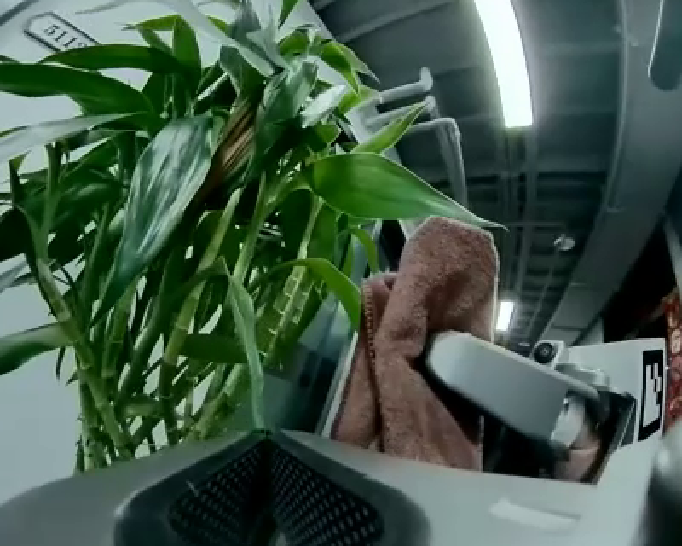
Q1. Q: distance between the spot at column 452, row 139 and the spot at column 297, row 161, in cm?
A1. 180.5 centimeters

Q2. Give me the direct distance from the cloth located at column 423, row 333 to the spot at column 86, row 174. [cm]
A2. 29.8 centimeters

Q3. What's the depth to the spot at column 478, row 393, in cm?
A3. 10.7 centimeters

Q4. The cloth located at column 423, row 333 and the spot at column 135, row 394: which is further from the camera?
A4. the spot at column 135, row 394

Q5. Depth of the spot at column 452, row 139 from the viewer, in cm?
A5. 170.9 centimeters

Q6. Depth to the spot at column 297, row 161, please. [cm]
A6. 29.7 centimeters

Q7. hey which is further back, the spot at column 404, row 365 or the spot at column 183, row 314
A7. the spot at column 183, row 314

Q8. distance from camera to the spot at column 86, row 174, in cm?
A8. 16.1 centimeters

